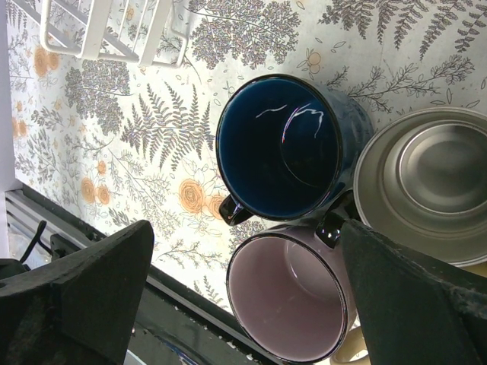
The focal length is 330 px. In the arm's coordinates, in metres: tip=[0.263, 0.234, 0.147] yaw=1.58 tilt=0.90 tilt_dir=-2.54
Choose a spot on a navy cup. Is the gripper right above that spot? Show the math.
Navy cup: pixel (280, 148)
Spot straight below the gripper: (304, 203)
Error right in the image ~ -0.058 m
Error up in the image ~ 0.028 m
Image right, in the arm's axes = (cos(yaw), sin(yaw)) = (cos(1.58), sin(1.58)) = (-0.009, 1.000)
Image up, in the arm's axes = (-sin(yaw), cos(yaw)) = (-1.000, -0.009)
Move = error right * image right + error up * image up = -0.058 * (-0.009, 1.000) + 0.028 * (-1.000, -0.009) = (-0.027, -0.058) m
New position = tip + move = (0.263, 0.234) + (-0.027, -0.058) = (0.236, 0.176) m
Distance to move = sqrt((-0.027)**2 + (-0.058)**2) = 0.064 m
Lined up (within 0.02 m)? 0.064 >= 0.02, so no
